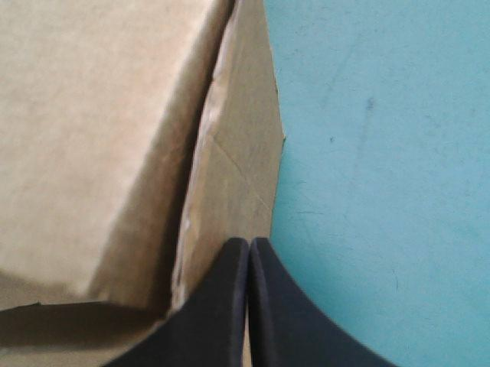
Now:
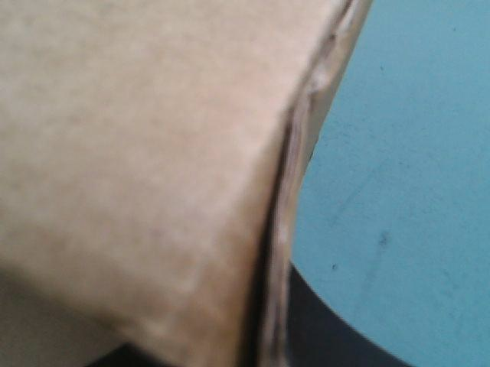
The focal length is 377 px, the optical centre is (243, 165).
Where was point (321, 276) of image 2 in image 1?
[323, 149]
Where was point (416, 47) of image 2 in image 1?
out of view
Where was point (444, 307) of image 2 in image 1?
[429, 145]
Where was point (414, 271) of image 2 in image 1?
[400, 123]
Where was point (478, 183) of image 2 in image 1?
[450, 27]
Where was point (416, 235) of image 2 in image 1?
[398, 92]
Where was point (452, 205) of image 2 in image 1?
[427, 55]
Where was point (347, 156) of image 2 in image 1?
[326, 39]
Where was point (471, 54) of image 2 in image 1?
out of view
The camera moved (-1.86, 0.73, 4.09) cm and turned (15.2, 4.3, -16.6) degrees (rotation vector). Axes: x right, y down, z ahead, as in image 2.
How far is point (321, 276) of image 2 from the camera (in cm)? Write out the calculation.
In image 1: (323, 149)
Lens distortion: small
Without the rotation = (323, 149) rotated by (-15.2, -4.3, 16.6) degrees = (283, 269)
Shift in x = 283 - 321 = -38 px
Pixels from centre = 283 - 243 = 40 px
Depth = (focal length · move right - pixels from centre · move ahead) / shift = (377 · (-1.86) - 40 · 4.09) / (-38) = (-701.22 - 163.6) / (-38) = -864.82 / (-38) = 22.8 cm
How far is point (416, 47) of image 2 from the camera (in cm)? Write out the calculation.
In image 1: out of view, so can't triangulate
Depth ≈ 32.0 cm
